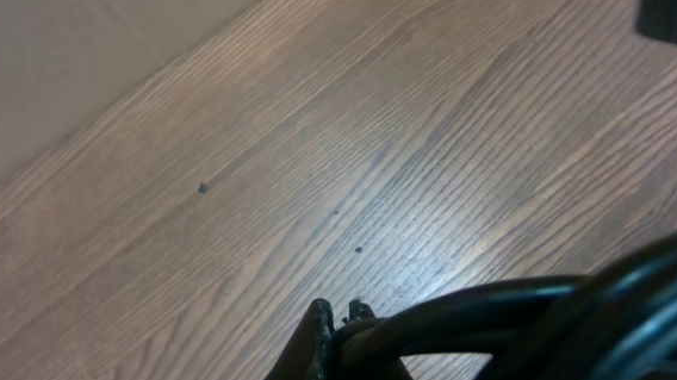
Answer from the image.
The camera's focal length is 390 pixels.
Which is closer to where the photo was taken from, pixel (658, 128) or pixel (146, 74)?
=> pixel (658, 128)
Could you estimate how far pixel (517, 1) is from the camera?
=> 40.6 cm
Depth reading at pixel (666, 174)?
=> 31.6 cm
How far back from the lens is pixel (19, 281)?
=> 37.3 cm
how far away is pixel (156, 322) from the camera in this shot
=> 33.7 cm
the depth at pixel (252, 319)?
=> 32.5 cm
